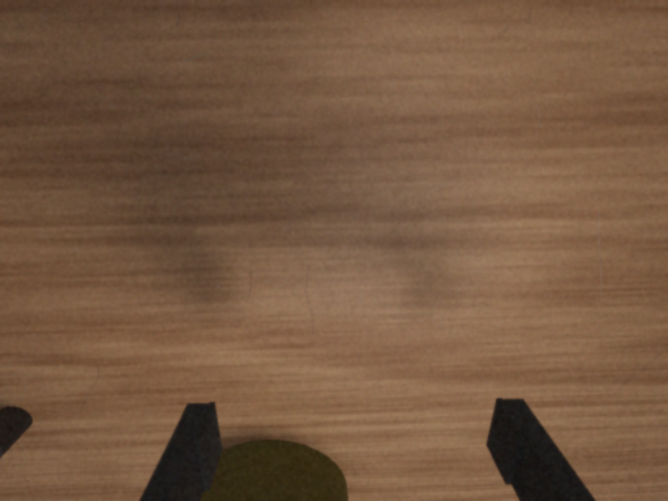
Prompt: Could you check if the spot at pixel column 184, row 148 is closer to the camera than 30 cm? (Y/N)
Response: Y

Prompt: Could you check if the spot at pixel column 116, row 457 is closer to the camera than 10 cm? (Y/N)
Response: N

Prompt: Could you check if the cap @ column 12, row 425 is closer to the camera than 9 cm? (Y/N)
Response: N

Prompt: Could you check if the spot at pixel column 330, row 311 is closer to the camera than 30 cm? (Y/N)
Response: Y

